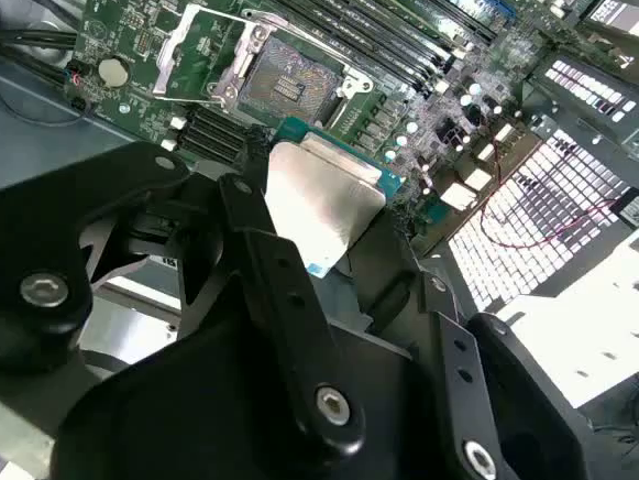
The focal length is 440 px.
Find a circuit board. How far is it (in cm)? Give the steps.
Location: (395, 55)
Opposite edges: (70, 80), (522, 80)
Apparent size = 522 - 70 = 452 px
True size ≈ 31.6 cm
Distance = focal length · true size / apparent size = 440 · 31.6 / 452 = 30.8 cm
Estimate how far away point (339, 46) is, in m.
0.29
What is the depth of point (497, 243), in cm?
29.3
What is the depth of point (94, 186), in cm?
8.6
